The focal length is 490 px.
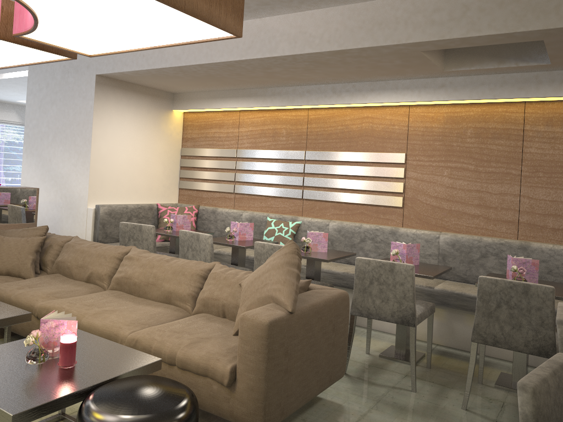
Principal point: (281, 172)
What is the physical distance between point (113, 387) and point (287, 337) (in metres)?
0.77

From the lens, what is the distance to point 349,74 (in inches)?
168

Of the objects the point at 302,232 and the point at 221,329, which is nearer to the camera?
the point at 221,329

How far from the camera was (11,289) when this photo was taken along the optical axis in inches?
127

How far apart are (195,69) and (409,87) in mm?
1939

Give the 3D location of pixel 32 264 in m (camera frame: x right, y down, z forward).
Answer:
(-1.86, 0.69, 3.64)

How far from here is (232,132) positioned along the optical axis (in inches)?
221

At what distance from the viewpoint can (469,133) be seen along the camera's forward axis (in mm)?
4209

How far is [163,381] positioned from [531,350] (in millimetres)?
1919

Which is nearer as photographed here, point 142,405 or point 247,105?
point 142,405

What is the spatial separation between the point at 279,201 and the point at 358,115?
49.9 inches

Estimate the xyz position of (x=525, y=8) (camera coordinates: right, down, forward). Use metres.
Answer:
(1.43, -0.96, 2.84)

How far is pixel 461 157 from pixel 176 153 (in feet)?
11.0

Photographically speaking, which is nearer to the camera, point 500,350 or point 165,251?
point 500,350

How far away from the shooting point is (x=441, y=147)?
4.33 m

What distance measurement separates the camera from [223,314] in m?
2.81

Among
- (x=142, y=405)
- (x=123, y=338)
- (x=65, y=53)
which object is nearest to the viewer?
(x=142, y=405)

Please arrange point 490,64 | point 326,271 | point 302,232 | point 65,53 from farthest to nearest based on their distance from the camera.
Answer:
1. point 302,232
2. point 326,271
3. point 490,64
4. point 65,53

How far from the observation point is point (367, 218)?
15.4 feet

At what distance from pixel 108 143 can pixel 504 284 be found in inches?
159

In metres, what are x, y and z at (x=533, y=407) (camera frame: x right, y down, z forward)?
(0.62, 0.58, 1.20)

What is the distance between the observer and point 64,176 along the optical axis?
17.0ft

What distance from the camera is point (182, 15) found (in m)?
2.07
